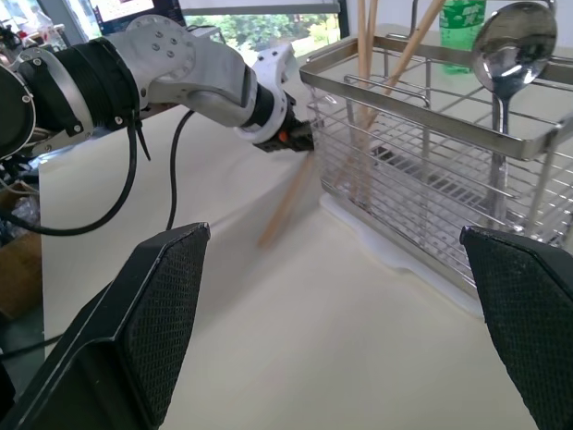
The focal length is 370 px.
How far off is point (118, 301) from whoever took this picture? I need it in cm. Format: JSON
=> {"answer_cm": 6.2}
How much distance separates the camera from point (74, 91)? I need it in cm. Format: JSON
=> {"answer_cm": 24.6}
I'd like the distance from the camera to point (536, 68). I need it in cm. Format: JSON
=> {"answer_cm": 20.3}
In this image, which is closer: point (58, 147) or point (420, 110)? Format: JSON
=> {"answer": "point (420, 110)"}
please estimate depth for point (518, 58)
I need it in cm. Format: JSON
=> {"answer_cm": 20.4}
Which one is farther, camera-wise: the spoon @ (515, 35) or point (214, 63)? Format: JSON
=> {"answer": "point (214, 63)"}
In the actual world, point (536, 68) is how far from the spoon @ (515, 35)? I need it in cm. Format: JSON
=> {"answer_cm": 2.2}
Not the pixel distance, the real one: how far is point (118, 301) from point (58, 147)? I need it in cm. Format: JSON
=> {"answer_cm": 25.0}
